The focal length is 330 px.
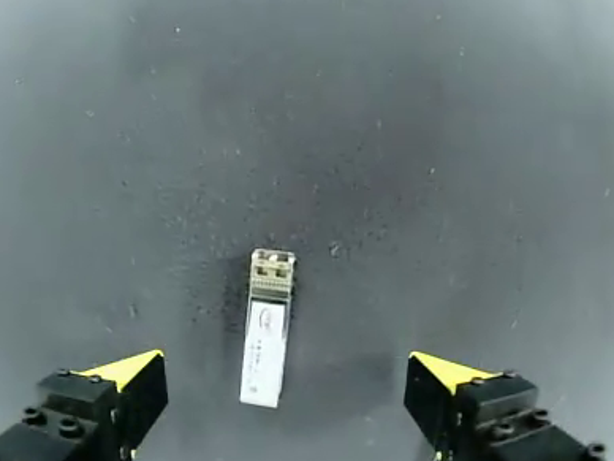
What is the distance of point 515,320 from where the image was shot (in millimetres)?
113

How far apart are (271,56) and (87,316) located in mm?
132

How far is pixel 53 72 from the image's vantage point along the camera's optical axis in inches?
4.88

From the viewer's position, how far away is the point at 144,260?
0.381 ft

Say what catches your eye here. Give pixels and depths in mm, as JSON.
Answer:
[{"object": "module", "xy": [265, 349], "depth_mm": 106}]

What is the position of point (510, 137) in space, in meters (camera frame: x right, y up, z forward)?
(0.086, 0.039, 0.118)

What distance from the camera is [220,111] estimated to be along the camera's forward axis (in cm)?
12.0

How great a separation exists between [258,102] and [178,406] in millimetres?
124

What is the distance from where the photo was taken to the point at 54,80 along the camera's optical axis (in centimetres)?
12.3

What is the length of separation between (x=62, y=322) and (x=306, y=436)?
4.54 inches

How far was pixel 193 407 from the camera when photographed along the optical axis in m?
0.112

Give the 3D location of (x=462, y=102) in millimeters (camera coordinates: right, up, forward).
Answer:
(64, 52, 119)

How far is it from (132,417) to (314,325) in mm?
68

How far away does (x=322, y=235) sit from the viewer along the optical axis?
11.6 cm

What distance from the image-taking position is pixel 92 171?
0.119 meters
